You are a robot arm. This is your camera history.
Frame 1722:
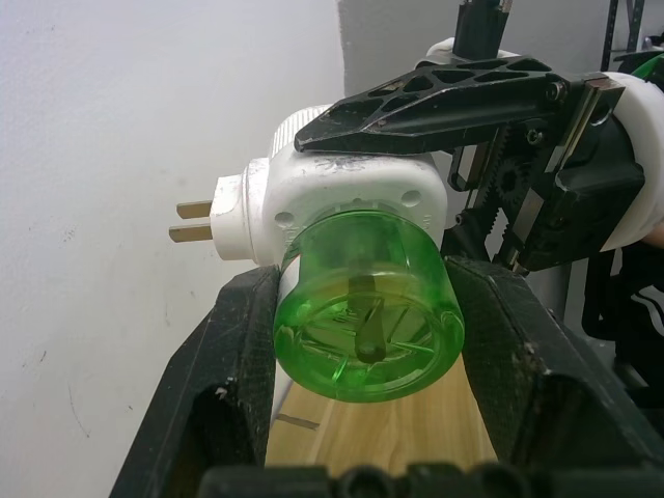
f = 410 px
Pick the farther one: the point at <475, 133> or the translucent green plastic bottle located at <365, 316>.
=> point at <475, 133>
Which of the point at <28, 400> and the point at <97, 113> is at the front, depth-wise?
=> point at <28, 400>
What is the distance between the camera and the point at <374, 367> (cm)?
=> 9.2
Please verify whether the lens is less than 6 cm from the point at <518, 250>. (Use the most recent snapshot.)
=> nope
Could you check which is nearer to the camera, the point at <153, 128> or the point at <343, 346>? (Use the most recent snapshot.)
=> point at <343, 346>
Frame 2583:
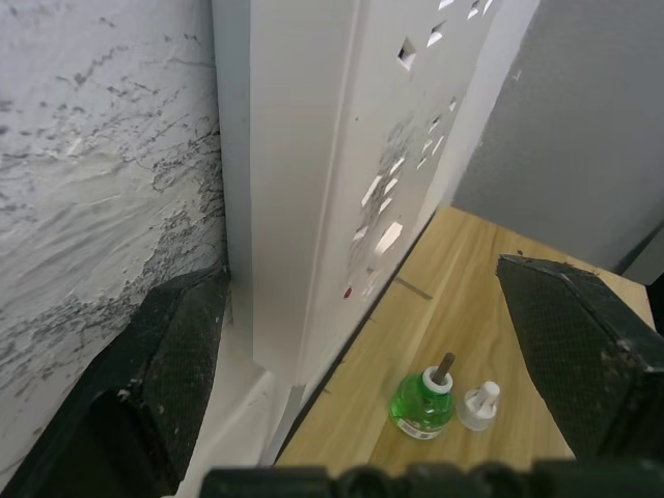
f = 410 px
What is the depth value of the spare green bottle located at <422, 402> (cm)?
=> 29.1
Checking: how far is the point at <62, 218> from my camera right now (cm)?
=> 6.2
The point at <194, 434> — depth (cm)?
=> 7.8
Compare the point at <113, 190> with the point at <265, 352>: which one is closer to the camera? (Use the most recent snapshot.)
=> point at <113, 190>
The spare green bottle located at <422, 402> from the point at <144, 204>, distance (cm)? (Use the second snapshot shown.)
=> 26.5
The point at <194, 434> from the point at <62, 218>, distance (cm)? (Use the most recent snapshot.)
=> 4.6
